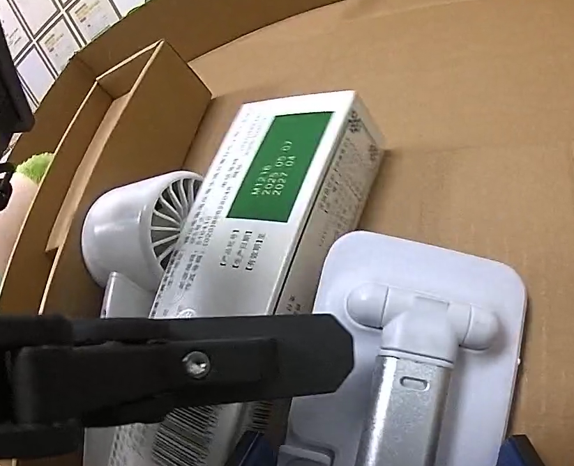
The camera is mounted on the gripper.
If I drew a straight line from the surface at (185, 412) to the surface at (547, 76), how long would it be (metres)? 0.207 meters
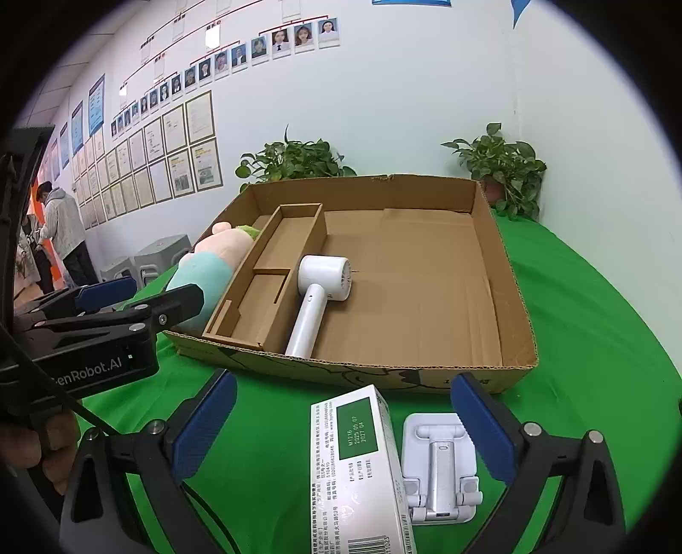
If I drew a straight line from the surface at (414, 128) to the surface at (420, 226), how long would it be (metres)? 0.905 meters
